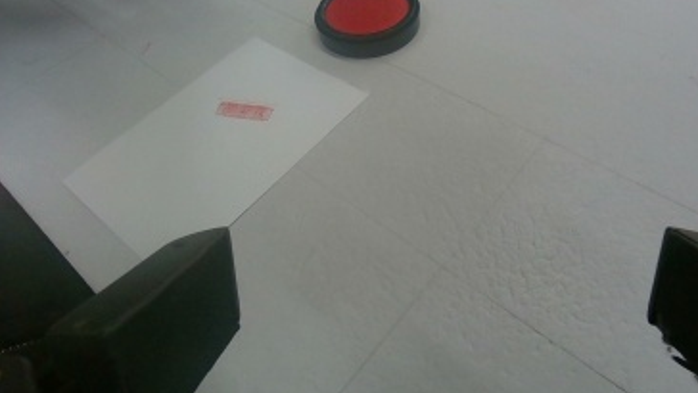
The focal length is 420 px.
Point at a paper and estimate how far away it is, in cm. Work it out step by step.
Location: (171, 183)
Edges: (111, 227), (320, 71)
Size in the image = sqrt((320 - 111)^2 + (227 - 71)^2) = 261 px
Actual size: about 14.5 cm
Depth = focal length * actual size / size in the image = 420 * 14.5 / 261 = 23.3 cm
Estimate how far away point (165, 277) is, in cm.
6.7
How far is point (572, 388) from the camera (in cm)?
15.7
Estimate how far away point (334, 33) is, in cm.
26.0
